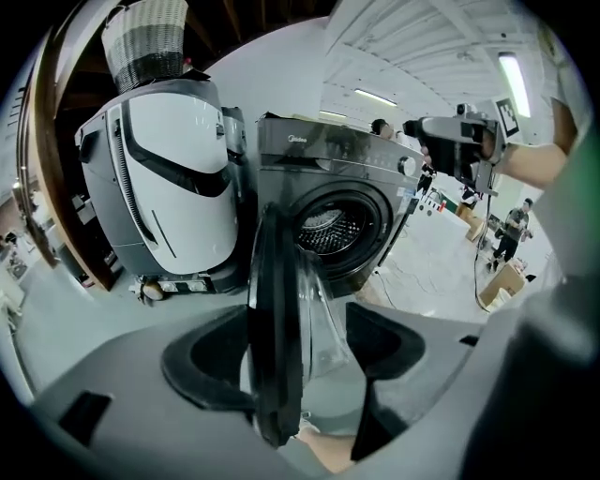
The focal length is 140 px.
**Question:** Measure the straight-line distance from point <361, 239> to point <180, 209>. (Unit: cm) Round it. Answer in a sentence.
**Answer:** Taking depth into account, point <361, 239> and point <180, 209> are 79 cm apart.

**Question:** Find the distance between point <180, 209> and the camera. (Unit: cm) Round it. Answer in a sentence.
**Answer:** From the viewpoint of this photo, point <180, 209> is 46 cm away.

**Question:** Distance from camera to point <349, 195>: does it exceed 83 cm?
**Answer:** no

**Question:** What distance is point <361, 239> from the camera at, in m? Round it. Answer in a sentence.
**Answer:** Point <361, 239> sits 0.64 m from the camera.

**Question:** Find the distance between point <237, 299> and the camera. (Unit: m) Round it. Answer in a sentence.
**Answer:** The camera sees point <237, 299> at a depth of 0.78 m.

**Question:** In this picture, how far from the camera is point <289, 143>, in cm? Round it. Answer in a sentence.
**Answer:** Point <289, 143> has a depth from the camera of 34 cm.

